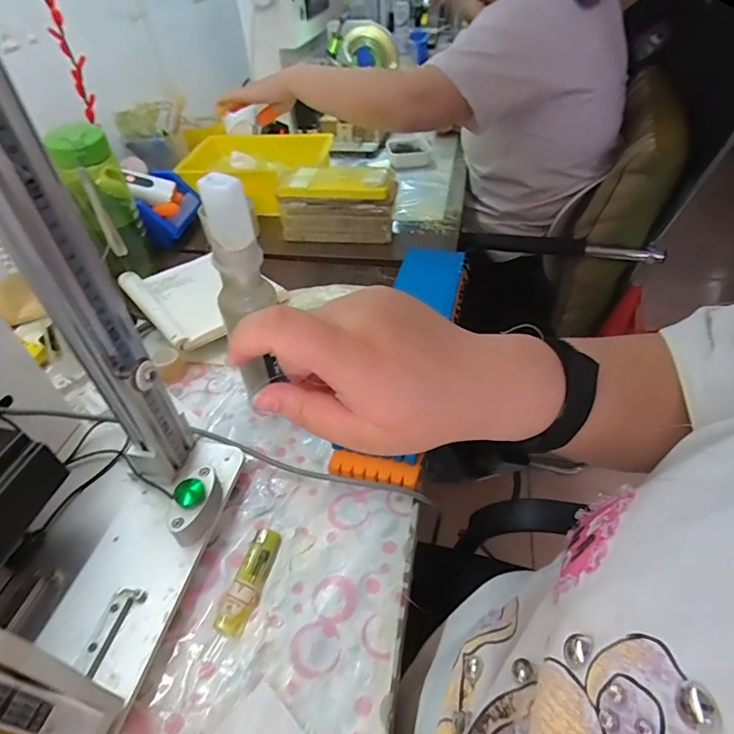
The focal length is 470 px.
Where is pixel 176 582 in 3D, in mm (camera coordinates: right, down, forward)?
(-139, 158, 342)

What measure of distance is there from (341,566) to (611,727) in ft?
0.74

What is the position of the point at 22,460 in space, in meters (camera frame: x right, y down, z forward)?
(-0.228, 0.062, 0.309)

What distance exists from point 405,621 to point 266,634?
10.1cm

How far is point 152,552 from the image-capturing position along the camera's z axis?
36.0cm

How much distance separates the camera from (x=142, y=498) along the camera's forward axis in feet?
1.29

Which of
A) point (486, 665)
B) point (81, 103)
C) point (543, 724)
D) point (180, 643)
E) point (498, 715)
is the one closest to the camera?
point (543, 724)

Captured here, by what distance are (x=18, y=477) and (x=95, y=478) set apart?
0.314ft

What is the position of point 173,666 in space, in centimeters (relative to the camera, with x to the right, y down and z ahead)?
(-13.3, 20.5, 32.1)

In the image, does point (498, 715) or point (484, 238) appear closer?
point (498, 715)

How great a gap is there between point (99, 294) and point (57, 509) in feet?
0.68

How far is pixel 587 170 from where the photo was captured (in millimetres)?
780

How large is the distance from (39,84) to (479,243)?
29.29 inches

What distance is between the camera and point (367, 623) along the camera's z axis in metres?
0.34

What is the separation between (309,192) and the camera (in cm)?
63.6

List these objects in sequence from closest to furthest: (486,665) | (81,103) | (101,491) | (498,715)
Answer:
(498,715), (486,665), (101,491), (81,103)

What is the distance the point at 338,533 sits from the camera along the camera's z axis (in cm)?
38.9

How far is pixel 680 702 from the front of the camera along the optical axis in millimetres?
162

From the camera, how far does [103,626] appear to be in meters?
0.32

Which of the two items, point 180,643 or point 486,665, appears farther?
point 180,643

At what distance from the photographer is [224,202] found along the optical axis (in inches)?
13.58

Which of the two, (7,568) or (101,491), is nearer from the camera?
(7,568)

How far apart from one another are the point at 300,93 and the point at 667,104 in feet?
1.77
